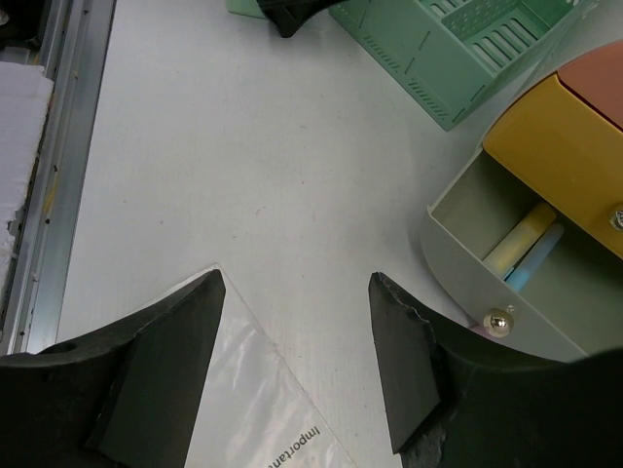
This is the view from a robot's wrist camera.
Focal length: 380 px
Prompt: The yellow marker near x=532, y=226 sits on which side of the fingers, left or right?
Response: right

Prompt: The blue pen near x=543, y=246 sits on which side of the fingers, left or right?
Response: right

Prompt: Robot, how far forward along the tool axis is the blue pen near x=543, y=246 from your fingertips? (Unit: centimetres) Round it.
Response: 15 cm

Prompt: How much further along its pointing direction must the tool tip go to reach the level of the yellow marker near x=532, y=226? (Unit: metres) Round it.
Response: 0.17 m

